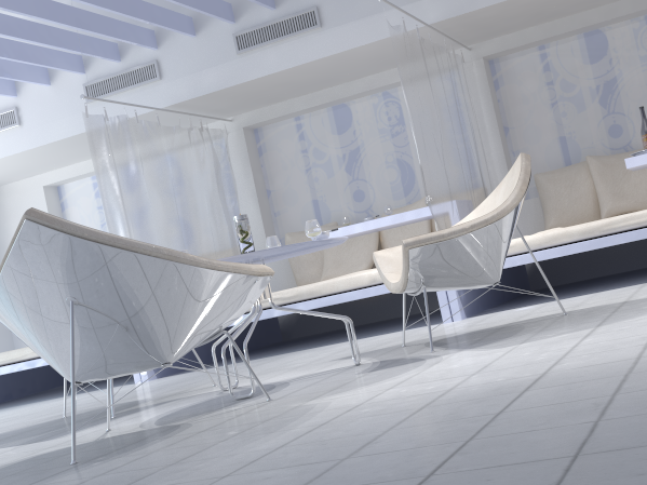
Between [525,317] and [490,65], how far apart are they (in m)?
3.51

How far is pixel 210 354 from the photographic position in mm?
7200

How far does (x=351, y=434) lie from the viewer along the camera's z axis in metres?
2.18

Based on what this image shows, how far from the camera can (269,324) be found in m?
8.13

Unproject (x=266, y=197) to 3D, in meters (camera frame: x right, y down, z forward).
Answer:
(-0.50, -0.40, 8.51)

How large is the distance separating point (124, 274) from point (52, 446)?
904mm

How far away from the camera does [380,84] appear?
7.86 metres

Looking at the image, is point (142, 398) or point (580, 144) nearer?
point (142, 398)

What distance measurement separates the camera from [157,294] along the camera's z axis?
2.97m

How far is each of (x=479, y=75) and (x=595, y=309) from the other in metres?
3.70

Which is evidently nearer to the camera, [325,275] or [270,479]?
[270,479]

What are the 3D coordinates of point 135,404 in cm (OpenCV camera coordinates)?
(-89, 77, 462)

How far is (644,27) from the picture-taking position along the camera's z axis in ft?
23.6

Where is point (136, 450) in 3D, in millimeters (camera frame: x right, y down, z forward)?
(-533, 597, 2787)

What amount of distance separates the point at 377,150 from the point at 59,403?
3384 mm

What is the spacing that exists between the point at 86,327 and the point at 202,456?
2.71 ft

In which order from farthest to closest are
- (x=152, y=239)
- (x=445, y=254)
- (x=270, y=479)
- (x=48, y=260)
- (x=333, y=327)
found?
(x=333, y=327), (x=152, y=239), (x=445, y=254), (x=48, y=260), (x=270, y=479)

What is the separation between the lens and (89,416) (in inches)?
178

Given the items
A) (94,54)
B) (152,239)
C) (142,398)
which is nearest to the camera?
(142,398)

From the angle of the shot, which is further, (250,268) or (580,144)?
(580,144)

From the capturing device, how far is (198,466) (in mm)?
2235

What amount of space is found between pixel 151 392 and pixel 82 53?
10.3ft

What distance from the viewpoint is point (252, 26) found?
720 centimetres
